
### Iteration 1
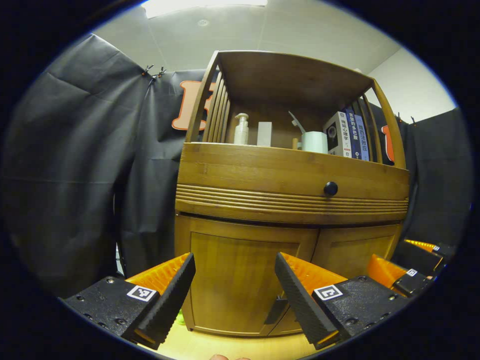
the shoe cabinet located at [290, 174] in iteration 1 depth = 0.249 m

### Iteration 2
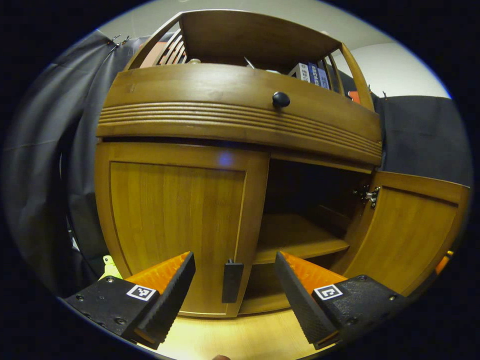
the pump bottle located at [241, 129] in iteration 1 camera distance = 0.484 m
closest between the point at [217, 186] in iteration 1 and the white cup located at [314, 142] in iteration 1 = The point at [217, 186] in iteration 1
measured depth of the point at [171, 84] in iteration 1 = 0.653 m
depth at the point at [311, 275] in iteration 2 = 0.090 m
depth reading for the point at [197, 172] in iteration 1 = 0.263 m
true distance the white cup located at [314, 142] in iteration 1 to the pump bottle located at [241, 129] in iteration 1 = 0.229 m
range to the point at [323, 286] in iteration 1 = 0.072 m
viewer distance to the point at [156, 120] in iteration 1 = 0.634 m
